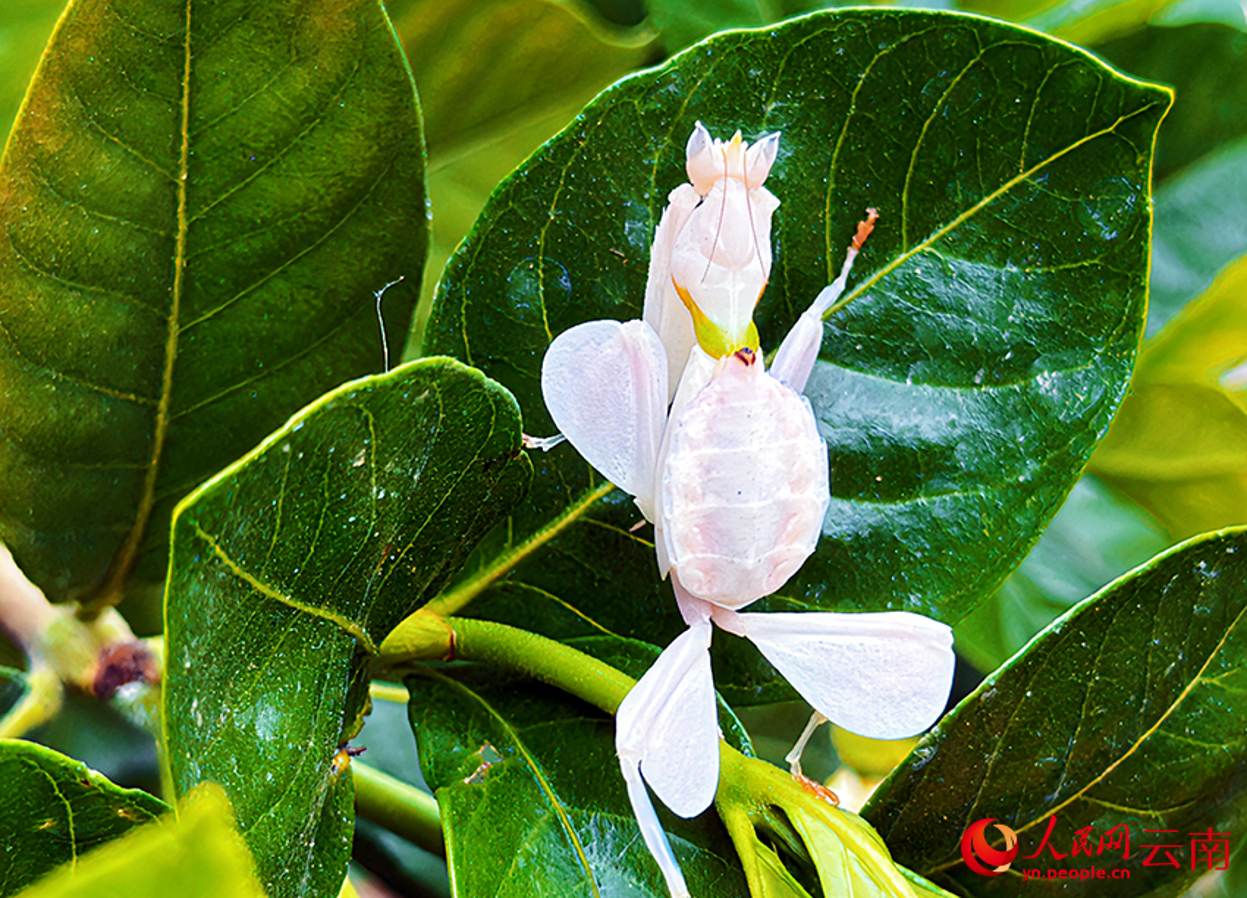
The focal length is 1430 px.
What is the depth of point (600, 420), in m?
0.126
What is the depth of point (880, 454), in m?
0.132
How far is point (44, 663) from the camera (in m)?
0.147
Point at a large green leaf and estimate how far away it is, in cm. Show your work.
Pixel: (913, 333)
Opposite edges: (443, 603), (1165, 104)
Span in the image = sqrt((1165 - 443)^2 + (603 - 104)^2) = 878 px
Actual span: about 8.0 cm
Depth = focal length * actual span / span in the image = 1430 * 8.0 / 878 = 13.0 cm
